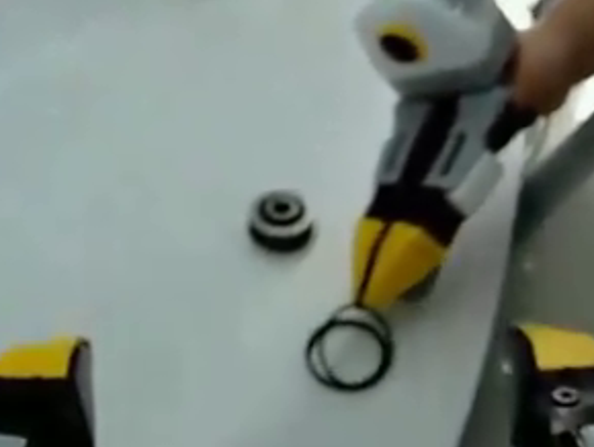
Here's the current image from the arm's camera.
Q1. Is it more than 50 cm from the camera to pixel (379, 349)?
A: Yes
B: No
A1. B

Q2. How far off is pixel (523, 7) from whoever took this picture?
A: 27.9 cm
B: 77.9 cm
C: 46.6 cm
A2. B

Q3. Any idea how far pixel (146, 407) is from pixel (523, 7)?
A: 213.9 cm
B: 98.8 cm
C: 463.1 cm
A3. B

